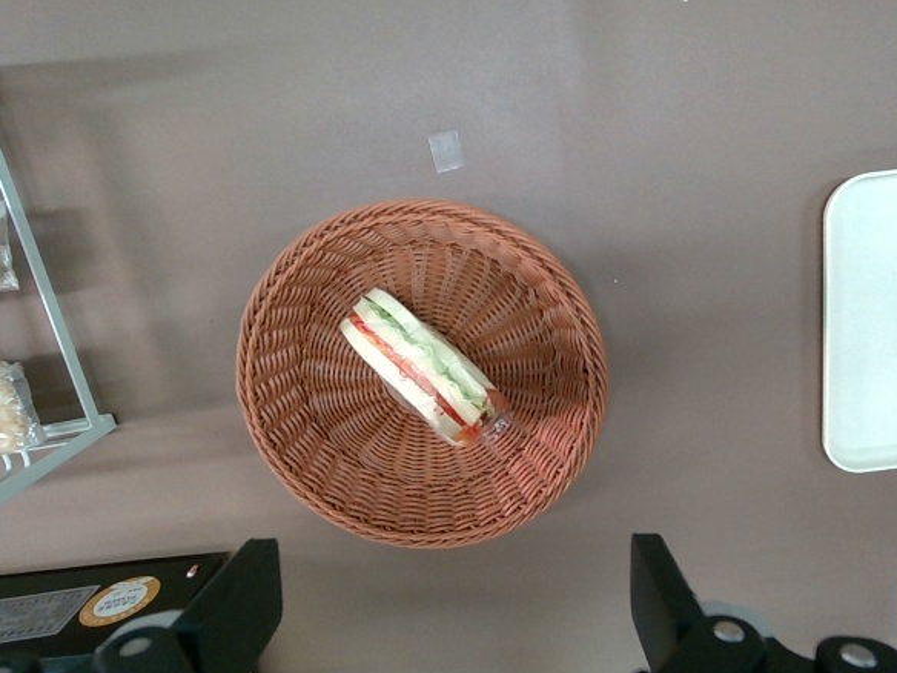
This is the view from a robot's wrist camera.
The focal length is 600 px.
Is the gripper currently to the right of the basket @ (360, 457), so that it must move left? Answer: yes
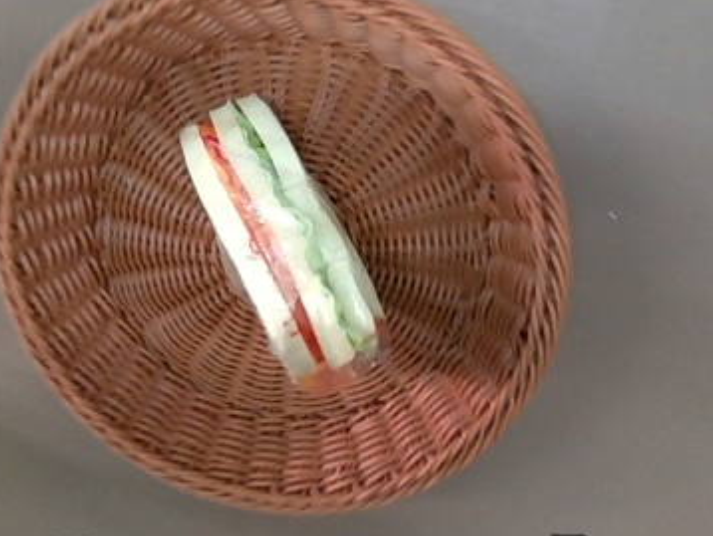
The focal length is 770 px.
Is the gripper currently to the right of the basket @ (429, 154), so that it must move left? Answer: no
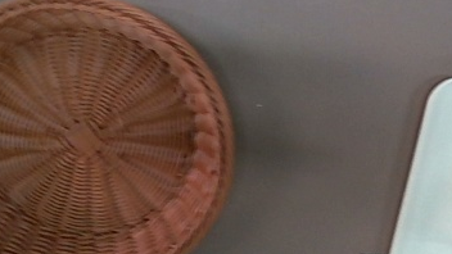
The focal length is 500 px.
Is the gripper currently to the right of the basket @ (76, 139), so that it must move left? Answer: yes
